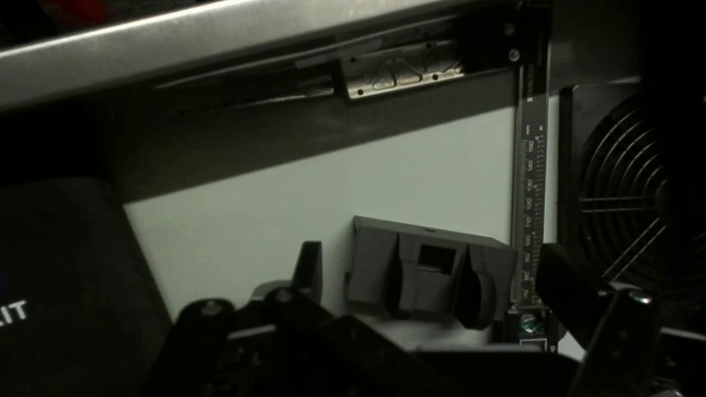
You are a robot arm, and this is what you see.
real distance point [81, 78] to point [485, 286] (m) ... 0.174
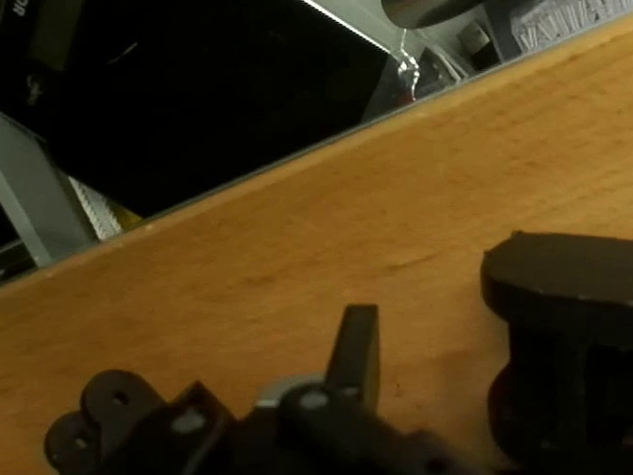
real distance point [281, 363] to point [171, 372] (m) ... 0.047
